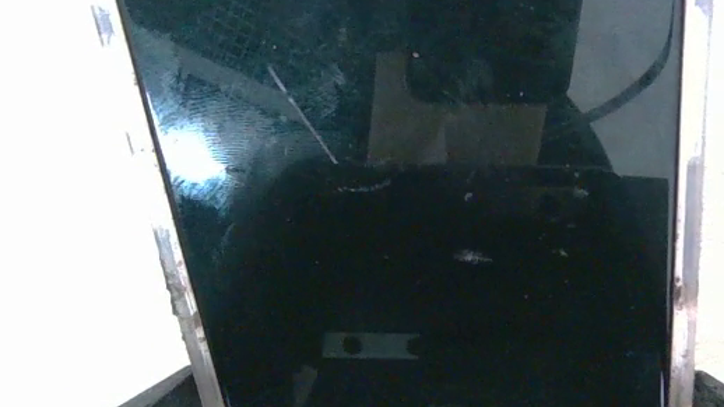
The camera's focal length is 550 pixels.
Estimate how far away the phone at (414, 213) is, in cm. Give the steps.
True size: about 7.1 cm
Opposite edges: (175, 213), (677, 213)
Size in the image = 677 - 175 = 502 px
Distance = focal length * true size / size in the image = 550 * 7.1 / 502 = 7.8 cm
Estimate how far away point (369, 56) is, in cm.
7.2
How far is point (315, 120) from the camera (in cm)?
7.4
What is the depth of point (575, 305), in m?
0.081
